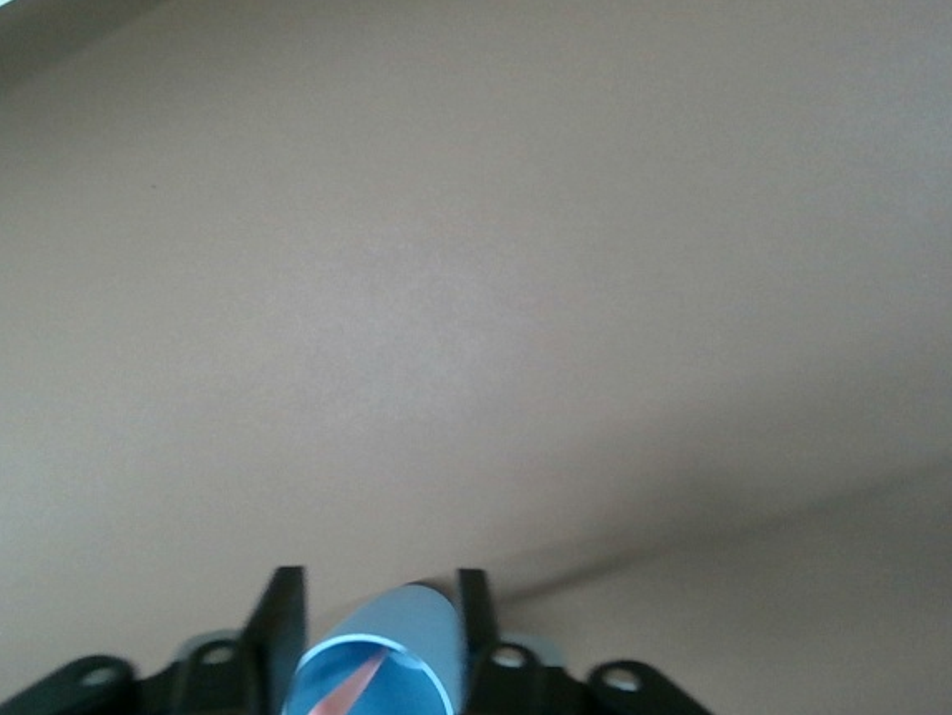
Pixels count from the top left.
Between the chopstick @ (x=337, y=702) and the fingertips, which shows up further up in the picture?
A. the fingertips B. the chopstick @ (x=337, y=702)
A
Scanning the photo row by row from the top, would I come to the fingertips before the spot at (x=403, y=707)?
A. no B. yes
B
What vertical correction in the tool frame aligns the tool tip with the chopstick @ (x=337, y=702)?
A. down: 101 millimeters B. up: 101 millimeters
A
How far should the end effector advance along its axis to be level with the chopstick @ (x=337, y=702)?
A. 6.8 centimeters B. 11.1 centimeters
B
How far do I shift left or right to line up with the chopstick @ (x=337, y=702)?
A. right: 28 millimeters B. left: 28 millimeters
B
